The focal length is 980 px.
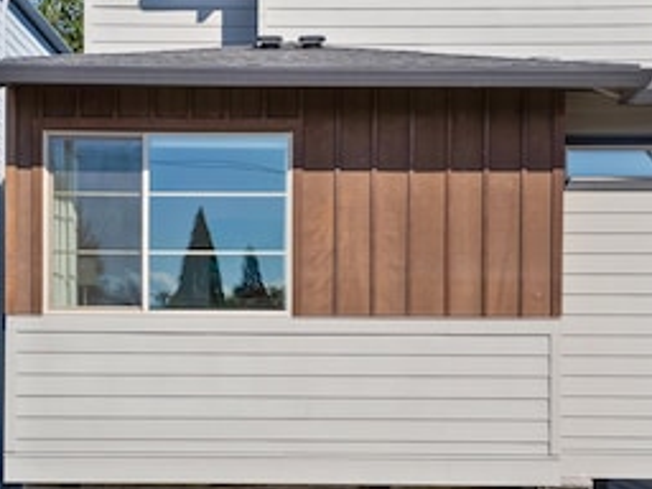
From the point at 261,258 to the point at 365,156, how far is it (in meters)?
1.08

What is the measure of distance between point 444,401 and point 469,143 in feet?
6.30

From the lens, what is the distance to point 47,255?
7341 mm

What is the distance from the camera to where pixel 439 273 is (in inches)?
283

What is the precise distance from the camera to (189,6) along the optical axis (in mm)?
9710

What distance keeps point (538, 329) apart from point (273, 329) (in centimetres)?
194

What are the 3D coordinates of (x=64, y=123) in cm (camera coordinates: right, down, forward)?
(-192, -88, 748)

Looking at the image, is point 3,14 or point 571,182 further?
point 3,14

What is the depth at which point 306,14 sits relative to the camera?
9.13 meters

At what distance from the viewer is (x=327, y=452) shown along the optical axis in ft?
23.1

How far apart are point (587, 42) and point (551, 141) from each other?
199 cm

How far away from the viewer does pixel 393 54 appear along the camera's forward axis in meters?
7.77

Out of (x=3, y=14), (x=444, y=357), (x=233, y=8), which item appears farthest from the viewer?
(x=3, y=14)

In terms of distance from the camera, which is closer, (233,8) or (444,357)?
(444,357)

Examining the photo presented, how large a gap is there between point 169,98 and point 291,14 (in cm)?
213

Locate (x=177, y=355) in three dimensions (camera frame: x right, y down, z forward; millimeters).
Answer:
(-1078, 815, 7161)

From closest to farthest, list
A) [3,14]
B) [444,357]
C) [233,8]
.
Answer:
[444,357] → [233,8] → [3,14]

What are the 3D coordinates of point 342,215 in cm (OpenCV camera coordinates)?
(13, -21, 729)

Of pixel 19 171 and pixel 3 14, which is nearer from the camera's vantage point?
pixel 19 171

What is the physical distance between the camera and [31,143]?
745cm

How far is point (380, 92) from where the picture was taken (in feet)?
24.2

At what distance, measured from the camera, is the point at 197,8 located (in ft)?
31.8

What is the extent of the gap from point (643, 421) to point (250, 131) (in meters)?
3.70
